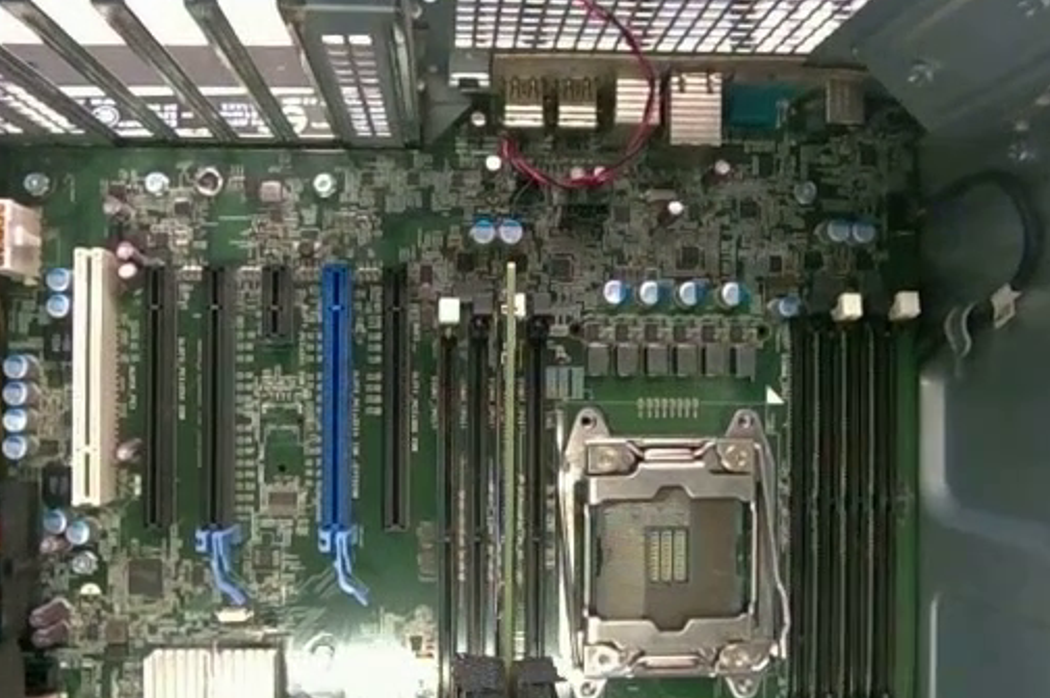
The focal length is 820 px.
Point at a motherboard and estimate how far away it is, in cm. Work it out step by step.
Position in the image: (373, 418)
Edges: (39, 489), (914, 461)
Size in pixels = √((914 - 39)² + (489 - 461)²) = 875 px
Physical size ≈ 31.0 cm
Distance from the camera = focal length × physical size / size in pixels = 820 × 31.0 / 875 = 29.1 cm
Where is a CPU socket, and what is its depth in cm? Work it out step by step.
Position in the image: (668, 518)
Edges: (671, 438), (674, 675)
Size in pixels = √((674 - 671)² + (675 - 438)²) = 237 px
Physical size ≈ 8.3 cm
Distance from the camera = focal length × physical size / size in pixels = 820 × 8.3 / 237 = 28.7 cm
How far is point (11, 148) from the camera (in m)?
0.286
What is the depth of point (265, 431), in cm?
28.8
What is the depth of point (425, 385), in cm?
29.0
